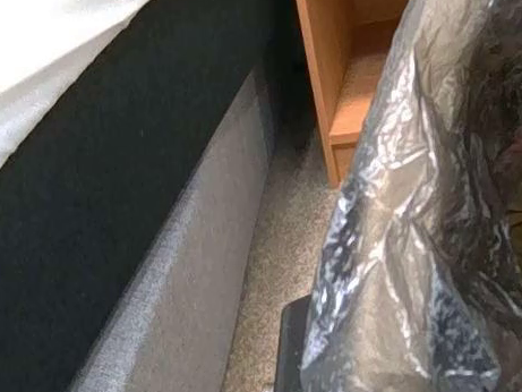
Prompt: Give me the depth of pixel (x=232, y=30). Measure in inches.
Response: 23.9 inches

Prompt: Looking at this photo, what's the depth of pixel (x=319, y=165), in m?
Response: 0.811 meters

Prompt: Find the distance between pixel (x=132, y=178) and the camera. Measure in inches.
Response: 16.8 inches

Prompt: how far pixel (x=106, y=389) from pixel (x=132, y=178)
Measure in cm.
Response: 12.2 centimeters

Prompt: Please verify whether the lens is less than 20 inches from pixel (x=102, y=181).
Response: yep

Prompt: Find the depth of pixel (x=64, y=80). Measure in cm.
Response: 34.8 centimeters

